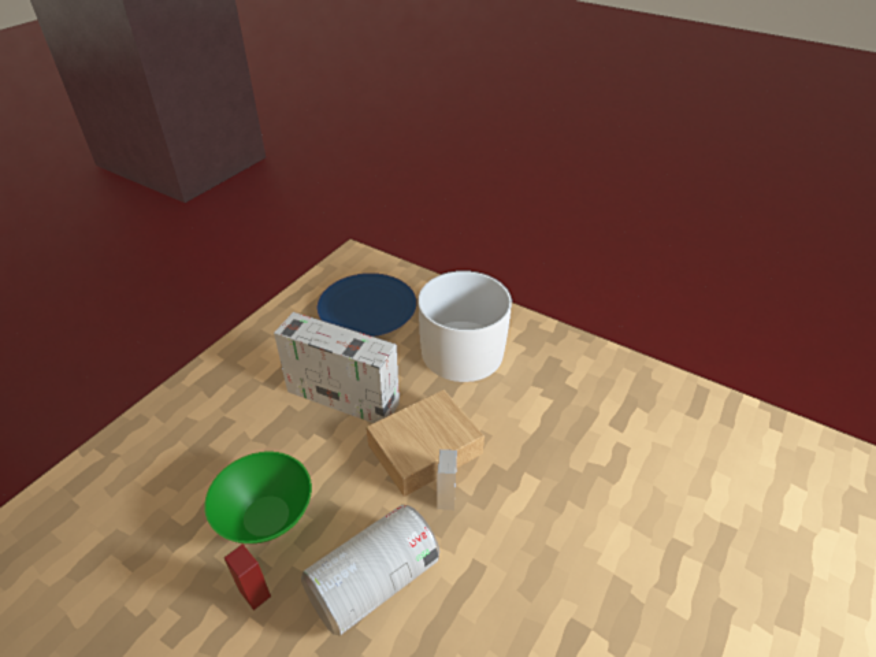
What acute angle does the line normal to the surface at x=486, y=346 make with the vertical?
89°
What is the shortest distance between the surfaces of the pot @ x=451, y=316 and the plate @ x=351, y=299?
34 mm
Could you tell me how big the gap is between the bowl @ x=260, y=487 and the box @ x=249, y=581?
12 mm
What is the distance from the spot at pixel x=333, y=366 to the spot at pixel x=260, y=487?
157 mm
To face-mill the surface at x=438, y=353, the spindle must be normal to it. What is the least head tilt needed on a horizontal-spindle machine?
2°
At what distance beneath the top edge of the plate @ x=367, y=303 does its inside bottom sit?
10 mm
